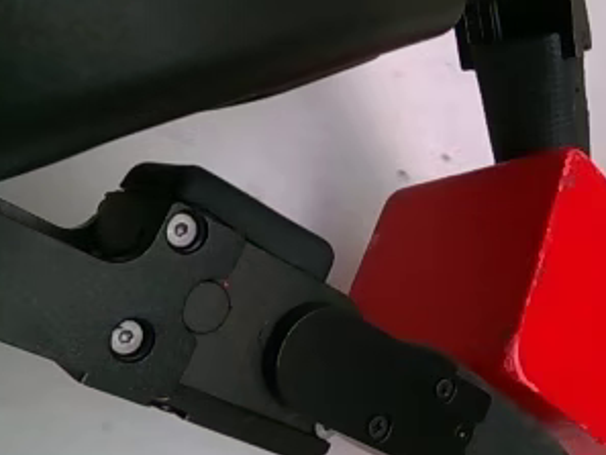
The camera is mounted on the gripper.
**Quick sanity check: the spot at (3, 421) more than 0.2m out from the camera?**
no

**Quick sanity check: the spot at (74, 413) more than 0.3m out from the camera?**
no

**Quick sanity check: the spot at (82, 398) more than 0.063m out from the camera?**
yes

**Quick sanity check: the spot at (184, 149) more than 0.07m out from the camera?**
yes

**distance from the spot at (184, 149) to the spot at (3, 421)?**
~2.5in

